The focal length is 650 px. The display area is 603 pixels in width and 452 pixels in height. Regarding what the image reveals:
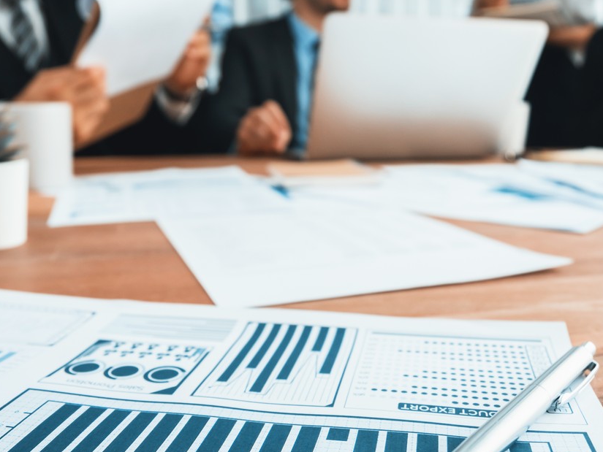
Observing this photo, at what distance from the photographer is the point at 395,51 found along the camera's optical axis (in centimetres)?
93

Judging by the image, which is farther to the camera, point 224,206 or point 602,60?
point 602,60

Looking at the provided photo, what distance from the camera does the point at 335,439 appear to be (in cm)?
25

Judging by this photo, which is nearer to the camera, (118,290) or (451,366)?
(451,366)

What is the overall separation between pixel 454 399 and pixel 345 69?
2.36ft

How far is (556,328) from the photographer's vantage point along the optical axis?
364 mm

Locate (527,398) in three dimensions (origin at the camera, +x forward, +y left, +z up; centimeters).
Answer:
(25, -9, -7)

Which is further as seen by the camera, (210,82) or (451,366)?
(210,82)

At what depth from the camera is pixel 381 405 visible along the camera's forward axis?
0.28 m

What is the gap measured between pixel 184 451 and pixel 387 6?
274cm

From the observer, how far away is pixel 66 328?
0.37 metres

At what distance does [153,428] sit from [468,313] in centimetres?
22

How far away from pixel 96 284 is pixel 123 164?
65cm

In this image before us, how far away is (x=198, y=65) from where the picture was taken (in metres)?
1.28

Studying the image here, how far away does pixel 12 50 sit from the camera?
1311mm

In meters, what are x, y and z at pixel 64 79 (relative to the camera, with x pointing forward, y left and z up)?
(0.92, 0.32, 0.20)

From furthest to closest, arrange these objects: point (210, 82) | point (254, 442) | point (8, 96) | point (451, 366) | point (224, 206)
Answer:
point (210, 82)
point (8, 96)
point (224, 206)
point (451, 366)
point (254, 442)

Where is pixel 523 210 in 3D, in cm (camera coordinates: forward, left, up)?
(69, -24, 2)

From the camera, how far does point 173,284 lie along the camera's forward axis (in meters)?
0.46

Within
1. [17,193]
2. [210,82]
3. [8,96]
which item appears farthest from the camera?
[210,82]

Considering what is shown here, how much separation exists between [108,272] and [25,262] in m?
0.08

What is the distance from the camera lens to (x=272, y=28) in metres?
1.79

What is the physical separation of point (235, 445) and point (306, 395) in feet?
0.17
